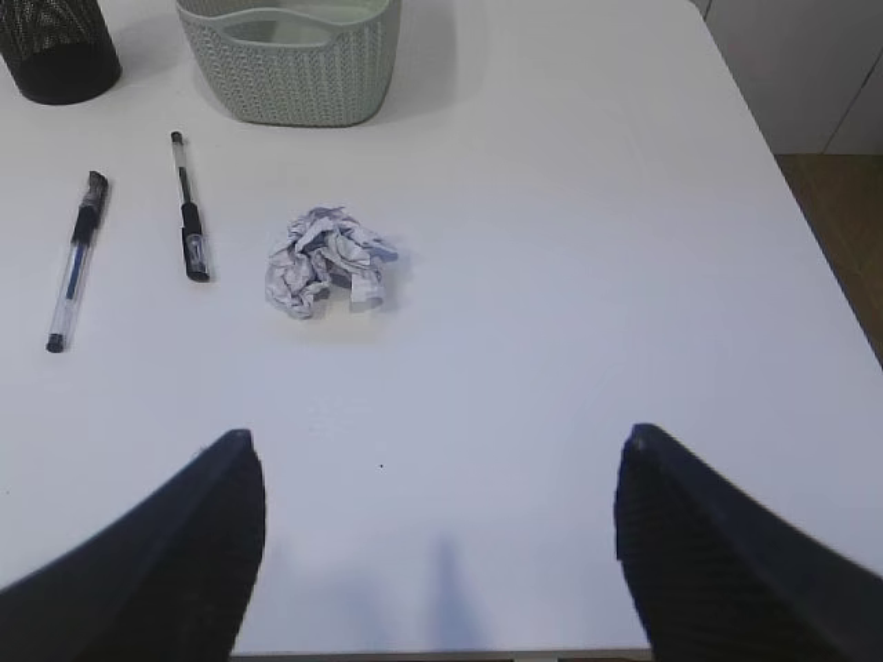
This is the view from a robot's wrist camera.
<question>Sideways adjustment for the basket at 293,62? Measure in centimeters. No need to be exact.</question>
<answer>9 to the left</answer>
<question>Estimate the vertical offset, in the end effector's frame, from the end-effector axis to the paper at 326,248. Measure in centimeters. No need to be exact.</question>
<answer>6 down</answer>
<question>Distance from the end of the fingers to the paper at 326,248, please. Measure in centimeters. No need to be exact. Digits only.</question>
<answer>29</answer>
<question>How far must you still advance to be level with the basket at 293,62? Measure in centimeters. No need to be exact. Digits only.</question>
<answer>40</answer>
